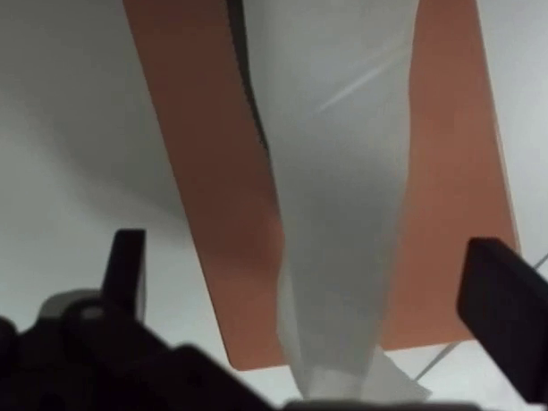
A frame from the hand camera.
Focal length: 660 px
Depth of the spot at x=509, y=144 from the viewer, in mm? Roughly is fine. 354 mm
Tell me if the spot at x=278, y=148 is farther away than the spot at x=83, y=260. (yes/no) no
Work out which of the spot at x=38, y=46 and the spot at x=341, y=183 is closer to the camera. the spot at x=341, y=183
